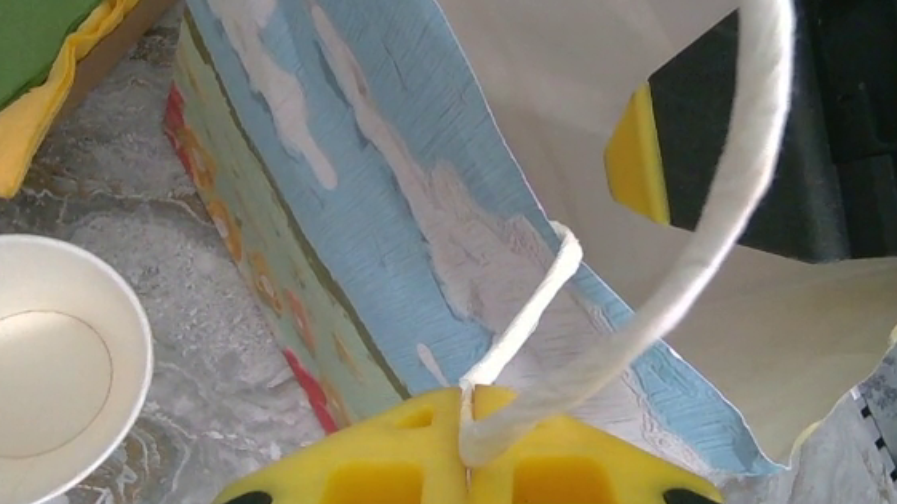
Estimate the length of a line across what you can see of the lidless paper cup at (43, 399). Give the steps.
Physical size ≈ 8.5 cm
Edges: (43, 237), (43, 501)
Size in pixels = 501 - 237 = 264 px
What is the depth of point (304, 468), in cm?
6.8
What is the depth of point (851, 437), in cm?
53.6
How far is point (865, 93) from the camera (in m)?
0.123
